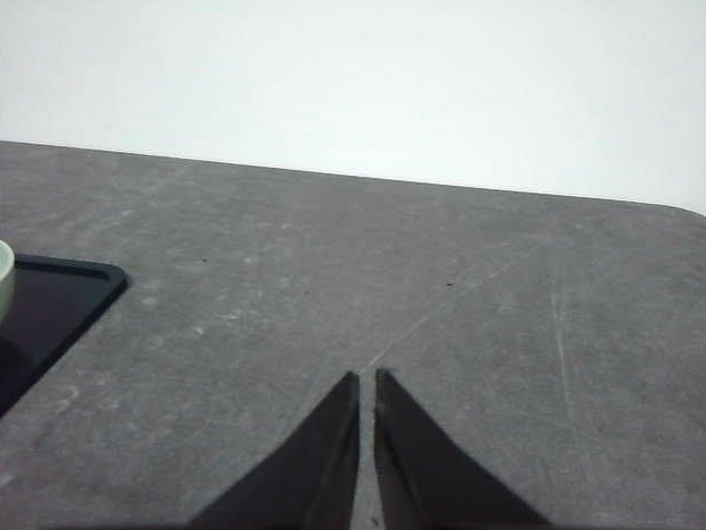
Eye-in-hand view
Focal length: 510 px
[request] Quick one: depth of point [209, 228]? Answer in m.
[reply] 0.534 metres
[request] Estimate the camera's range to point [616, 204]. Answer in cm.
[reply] 71.1 centimetres
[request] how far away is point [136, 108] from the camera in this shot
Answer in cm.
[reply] 70.3 centimetres
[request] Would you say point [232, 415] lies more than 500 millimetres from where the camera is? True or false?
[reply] False
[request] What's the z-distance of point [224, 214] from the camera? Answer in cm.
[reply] 56.8 centimetres
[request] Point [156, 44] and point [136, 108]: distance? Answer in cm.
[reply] 8.9 centimetres
